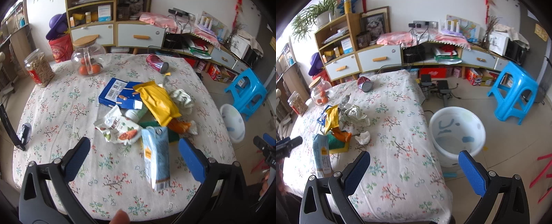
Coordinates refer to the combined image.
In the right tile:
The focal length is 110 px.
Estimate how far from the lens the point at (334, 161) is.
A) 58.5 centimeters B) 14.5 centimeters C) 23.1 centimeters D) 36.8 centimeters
C)
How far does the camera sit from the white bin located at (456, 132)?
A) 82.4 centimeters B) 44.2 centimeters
B)
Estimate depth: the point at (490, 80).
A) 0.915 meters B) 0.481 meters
A)
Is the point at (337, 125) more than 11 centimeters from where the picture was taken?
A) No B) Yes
B)
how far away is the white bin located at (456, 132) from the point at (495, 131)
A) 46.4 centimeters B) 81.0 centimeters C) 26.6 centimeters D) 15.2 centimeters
A)
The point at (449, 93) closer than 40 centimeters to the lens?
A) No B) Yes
A)
